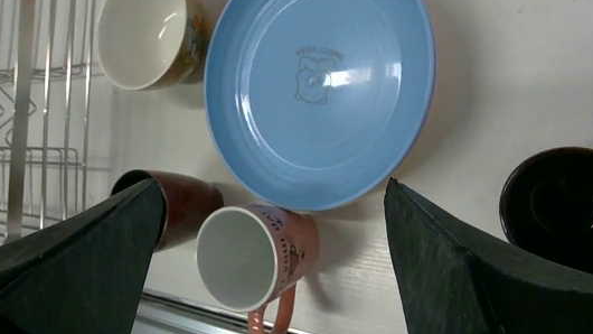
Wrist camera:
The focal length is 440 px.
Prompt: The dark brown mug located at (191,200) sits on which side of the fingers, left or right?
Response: left

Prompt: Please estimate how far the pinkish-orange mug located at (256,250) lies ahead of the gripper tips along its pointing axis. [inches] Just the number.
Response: 2.5

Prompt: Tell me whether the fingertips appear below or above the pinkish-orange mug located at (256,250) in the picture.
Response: above

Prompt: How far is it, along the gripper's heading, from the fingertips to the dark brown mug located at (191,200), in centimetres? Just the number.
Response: 10.8

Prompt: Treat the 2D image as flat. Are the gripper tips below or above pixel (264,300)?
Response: above

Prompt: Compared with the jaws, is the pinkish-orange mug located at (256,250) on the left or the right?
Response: left

